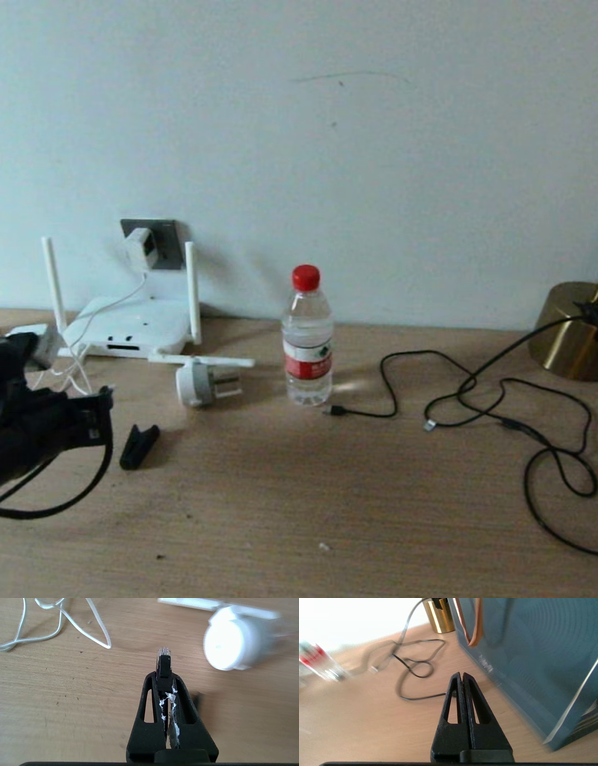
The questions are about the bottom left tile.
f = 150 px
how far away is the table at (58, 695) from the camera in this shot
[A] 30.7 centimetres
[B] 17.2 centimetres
[B]
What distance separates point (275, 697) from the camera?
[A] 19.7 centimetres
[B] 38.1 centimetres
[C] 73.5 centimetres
[A]
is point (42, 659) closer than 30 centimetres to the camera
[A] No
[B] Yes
[B]
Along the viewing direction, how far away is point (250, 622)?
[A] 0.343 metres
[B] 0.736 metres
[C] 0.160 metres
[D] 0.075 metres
[C]
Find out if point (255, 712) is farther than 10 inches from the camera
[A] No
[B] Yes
[A]
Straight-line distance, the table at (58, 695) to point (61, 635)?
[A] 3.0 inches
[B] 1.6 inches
[A]
